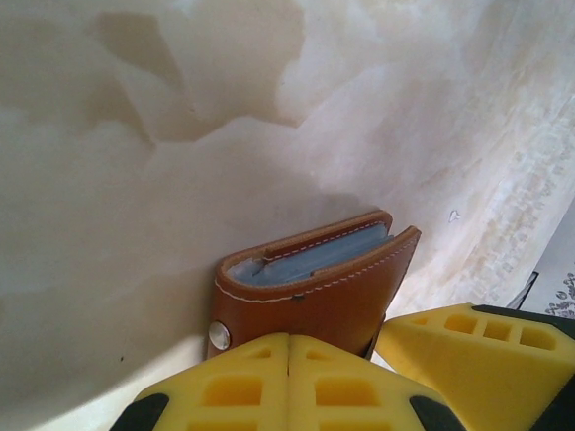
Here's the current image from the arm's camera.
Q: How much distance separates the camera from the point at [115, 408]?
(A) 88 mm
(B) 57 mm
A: A
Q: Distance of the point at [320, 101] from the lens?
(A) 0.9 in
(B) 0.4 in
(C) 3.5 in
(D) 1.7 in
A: C
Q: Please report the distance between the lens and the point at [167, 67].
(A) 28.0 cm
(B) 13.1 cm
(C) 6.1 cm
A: C
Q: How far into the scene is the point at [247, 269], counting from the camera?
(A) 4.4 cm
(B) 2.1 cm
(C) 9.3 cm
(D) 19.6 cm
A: C
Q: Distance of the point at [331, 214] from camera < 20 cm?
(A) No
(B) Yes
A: B
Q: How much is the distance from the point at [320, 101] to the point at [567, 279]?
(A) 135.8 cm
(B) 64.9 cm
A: B
